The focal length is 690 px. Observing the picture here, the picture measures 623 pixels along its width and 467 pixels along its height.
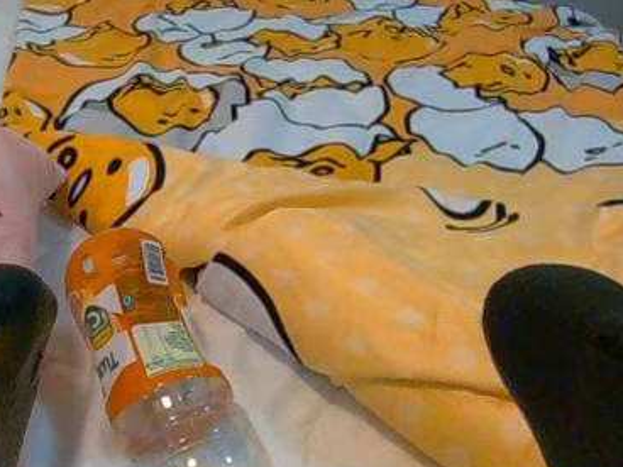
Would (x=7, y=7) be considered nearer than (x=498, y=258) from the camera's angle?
No

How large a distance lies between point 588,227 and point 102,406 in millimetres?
292

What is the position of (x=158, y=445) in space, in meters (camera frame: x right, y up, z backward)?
(-0.064, -0.088, -0.279)

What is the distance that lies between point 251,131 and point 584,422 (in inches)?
20.40

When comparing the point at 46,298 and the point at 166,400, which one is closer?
the point at 46,298

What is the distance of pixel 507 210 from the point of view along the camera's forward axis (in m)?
0.445

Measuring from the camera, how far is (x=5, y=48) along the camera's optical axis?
0.801m

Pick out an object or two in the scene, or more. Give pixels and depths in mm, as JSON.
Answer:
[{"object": "small plastic bottle", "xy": [170, 422], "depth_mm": 282}]

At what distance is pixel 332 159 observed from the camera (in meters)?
0.550

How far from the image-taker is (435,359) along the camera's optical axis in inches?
11.53

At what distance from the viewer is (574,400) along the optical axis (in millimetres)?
87

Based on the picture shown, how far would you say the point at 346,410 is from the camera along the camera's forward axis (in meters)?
0.326

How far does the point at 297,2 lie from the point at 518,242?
28.22 inches

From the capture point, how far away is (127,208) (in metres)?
0.430

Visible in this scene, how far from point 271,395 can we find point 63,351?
10.9 centimetres

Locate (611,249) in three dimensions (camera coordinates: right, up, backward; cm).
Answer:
(15.3, -0.9, -38.1)

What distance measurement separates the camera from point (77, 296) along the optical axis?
0.318 m

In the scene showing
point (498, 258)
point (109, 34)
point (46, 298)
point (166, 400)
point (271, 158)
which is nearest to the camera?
point (46, 298)
